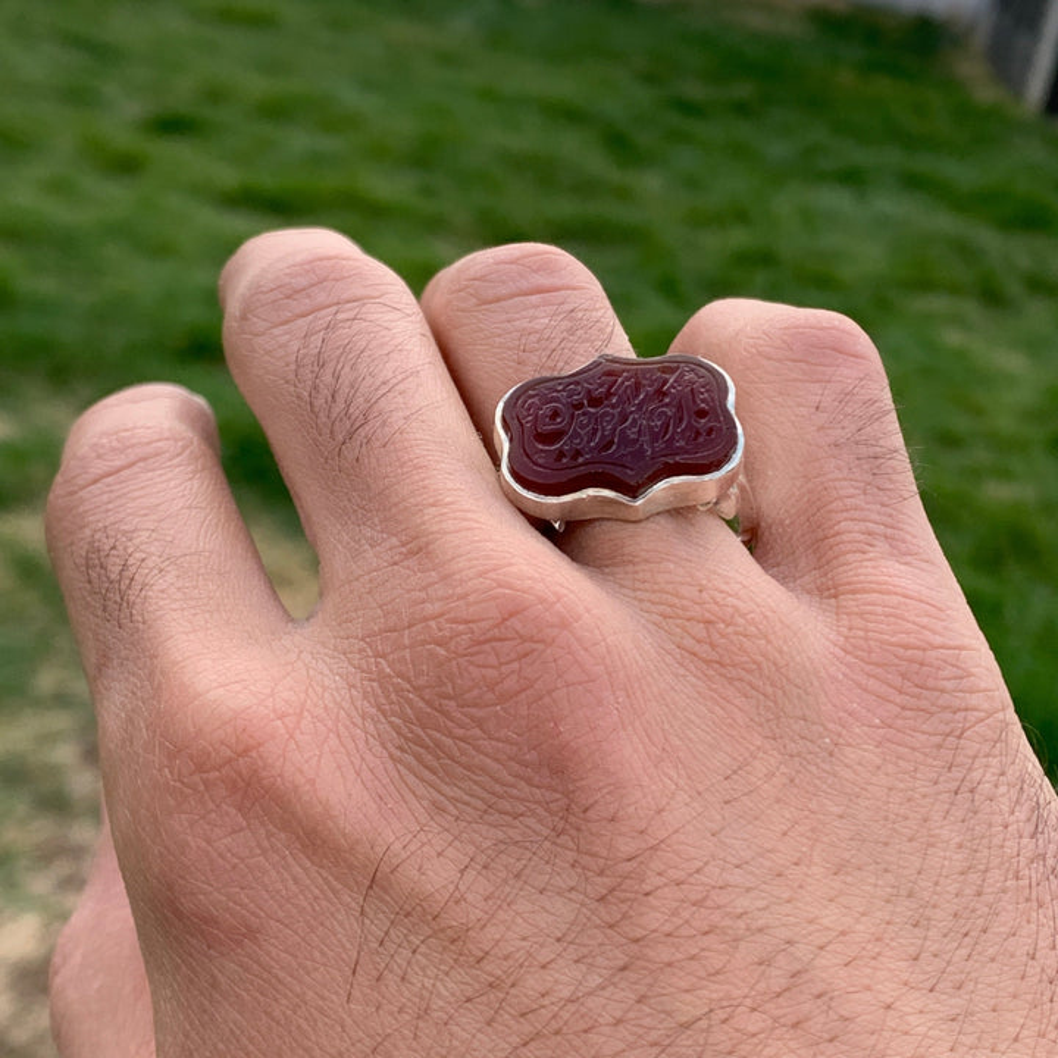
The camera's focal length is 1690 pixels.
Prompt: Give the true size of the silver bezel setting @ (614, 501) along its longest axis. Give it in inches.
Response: 1.0 in

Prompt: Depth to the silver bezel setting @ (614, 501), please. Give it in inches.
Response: 7.1 in

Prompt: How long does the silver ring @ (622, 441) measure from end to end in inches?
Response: 1.0 in

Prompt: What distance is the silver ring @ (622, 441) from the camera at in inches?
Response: 7.1 in

